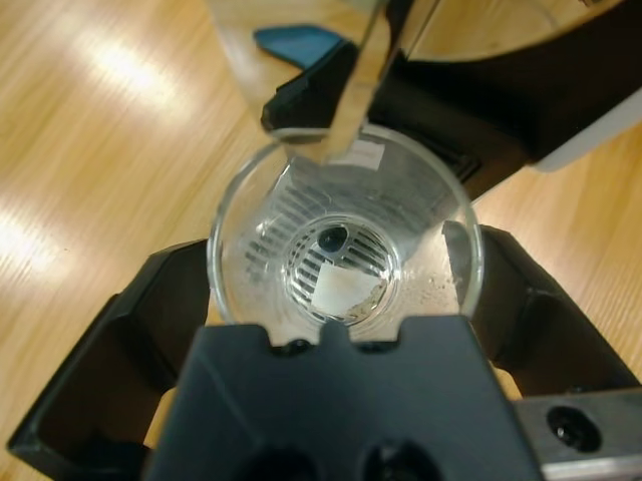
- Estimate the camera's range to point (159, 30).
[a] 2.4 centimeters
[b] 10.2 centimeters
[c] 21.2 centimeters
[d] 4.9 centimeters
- c
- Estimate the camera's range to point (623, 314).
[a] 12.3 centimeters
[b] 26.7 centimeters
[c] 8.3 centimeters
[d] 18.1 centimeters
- d
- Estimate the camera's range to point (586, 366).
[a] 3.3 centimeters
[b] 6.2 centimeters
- b
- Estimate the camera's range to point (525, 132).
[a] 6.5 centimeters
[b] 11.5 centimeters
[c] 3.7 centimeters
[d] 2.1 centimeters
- a
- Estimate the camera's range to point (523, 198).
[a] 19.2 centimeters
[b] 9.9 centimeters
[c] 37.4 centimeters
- a
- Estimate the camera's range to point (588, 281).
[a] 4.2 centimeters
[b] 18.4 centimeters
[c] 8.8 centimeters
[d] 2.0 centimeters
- b
